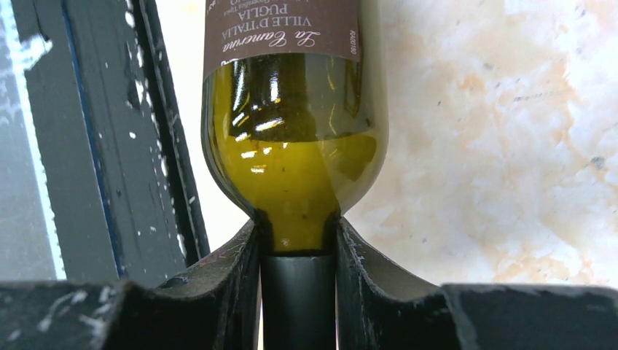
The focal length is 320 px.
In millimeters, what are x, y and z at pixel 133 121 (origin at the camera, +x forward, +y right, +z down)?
(256, -143, -46)

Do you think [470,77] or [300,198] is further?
[470,77]

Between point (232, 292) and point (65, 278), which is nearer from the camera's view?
point (232, 292)

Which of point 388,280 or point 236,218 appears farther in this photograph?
point 236,218

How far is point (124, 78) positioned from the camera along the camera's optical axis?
0.257 m

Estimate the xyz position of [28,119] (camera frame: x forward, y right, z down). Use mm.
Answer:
(275, -248, -50)

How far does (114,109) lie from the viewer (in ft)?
0.850

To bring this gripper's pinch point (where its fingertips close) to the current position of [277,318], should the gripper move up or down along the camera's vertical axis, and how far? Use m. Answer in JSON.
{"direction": "down", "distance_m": 0.028}

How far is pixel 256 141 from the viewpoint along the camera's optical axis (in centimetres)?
10.0

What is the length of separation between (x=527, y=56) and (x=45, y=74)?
372 millimetres

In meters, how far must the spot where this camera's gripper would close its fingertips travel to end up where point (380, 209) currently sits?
0.084

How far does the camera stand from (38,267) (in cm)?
27.5

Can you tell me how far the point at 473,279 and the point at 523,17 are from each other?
167 mm

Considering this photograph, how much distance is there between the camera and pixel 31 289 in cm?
3.3

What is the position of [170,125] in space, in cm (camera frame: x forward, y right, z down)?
(25.2, -11.2, -4.2)

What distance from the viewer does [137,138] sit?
255mm

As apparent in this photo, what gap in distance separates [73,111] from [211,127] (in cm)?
23.0

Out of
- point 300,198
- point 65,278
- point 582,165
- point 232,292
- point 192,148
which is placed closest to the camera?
point 232,292

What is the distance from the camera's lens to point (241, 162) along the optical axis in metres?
0.104

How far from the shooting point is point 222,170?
0.360ft

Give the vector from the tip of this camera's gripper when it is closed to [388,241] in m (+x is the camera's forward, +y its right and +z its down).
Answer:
(0.065, 0.058, 0.023)

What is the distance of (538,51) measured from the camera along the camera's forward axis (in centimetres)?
19.2

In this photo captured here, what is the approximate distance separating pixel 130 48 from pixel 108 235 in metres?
0.155

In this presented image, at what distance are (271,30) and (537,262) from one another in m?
0.206

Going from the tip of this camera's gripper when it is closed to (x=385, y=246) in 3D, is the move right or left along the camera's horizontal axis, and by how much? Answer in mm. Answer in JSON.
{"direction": "right", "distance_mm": 56}

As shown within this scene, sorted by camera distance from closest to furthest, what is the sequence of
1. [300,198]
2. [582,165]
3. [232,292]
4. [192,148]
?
1. [232,292]
2. [300,198]
3. [582,165]
4. [192,148]

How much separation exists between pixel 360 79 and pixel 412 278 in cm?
6.3
